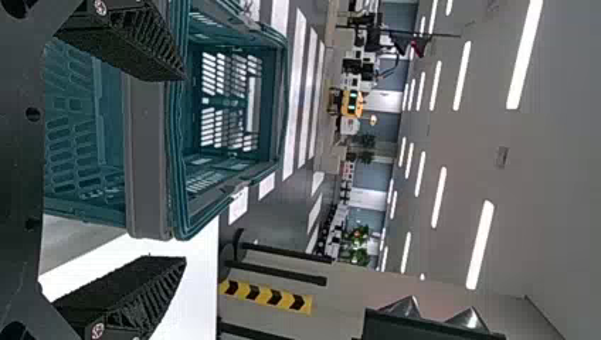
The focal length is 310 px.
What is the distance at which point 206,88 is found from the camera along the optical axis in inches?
20.34

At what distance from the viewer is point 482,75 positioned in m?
4.791

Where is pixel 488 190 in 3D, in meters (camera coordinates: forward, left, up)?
(3.959, -2.432, -0.285)

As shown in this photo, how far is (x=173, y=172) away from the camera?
0.228 m

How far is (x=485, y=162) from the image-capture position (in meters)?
4.189

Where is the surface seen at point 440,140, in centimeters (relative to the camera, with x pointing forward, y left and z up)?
(682.0, -310.3, 61.7)

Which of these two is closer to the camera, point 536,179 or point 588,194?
point 588,194

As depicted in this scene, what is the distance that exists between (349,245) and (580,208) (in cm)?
848.1

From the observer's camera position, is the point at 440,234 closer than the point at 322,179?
Yes

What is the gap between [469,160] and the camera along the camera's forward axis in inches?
189.45

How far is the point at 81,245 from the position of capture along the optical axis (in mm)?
315

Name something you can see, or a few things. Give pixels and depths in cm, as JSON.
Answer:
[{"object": "crate", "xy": [145, 156], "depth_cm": 22.3}]

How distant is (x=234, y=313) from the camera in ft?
8.526

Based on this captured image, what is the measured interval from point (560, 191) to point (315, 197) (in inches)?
210.67

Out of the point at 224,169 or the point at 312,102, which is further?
the point at 312,102

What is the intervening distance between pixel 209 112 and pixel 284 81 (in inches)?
5.51

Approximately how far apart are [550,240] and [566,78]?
4.729ft

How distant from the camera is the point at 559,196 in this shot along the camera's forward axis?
259.1 centimetres
